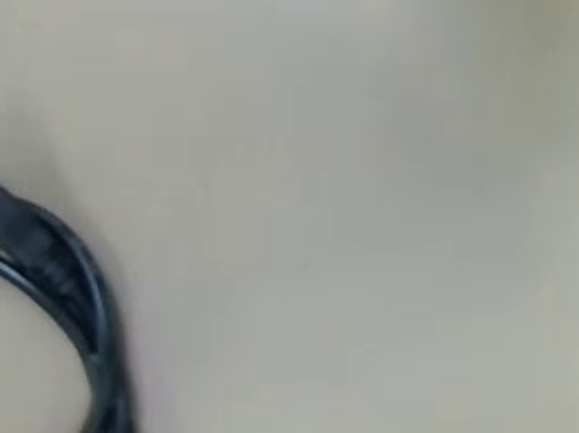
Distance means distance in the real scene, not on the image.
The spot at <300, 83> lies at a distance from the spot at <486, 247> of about 8.6 cm.
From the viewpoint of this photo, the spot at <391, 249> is 27.4 cm away.
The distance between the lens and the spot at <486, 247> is 26.9 cm.
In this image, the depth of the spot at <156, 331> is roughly 28.9 cm.
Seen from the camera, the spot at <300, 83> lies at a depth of 28.0 cm.
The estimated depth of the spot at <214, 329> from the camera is 28.5 cm.
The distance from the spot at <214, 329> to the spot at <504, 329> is 10.2 cm.
